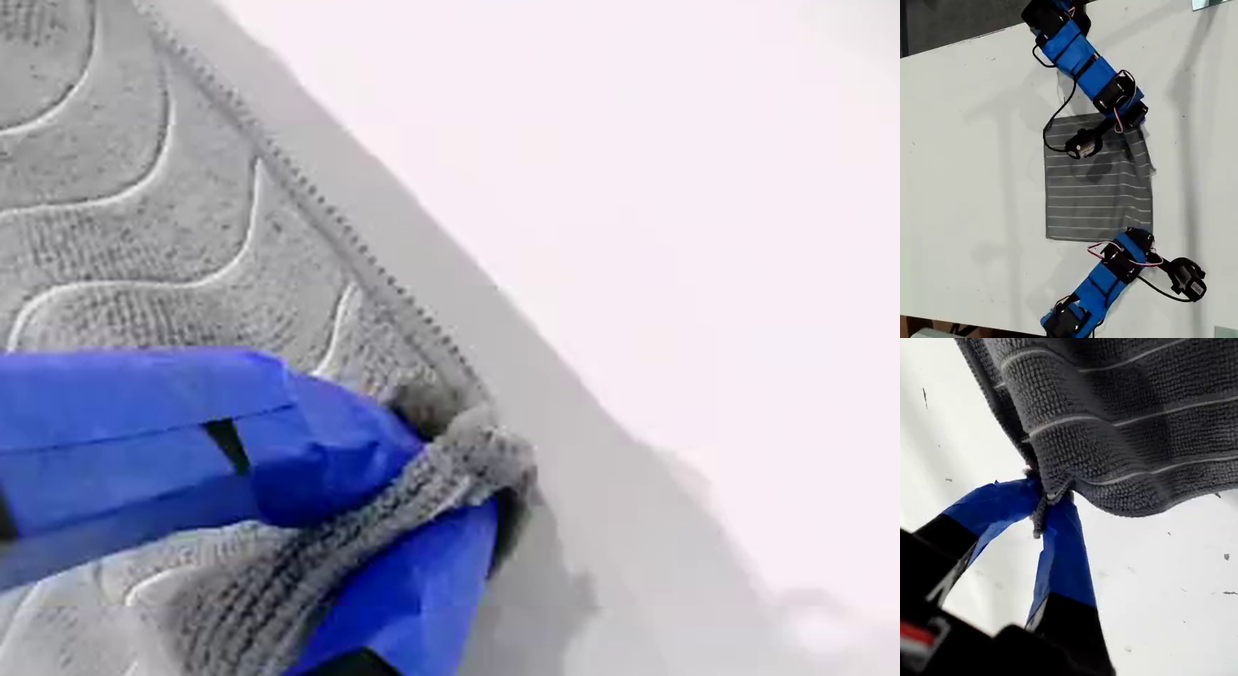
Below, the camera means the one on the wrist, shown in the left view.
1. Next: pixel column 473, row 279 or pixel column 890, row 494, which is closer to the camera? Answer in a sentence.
Pixel column 890, row 494 is the nearer one.
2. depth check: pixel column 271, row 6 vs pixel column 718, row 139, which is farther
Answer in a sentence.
Pixel column 271, row 6 is further.
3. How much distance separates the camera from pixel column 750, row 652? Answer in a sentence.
The depth is 0.162 m.
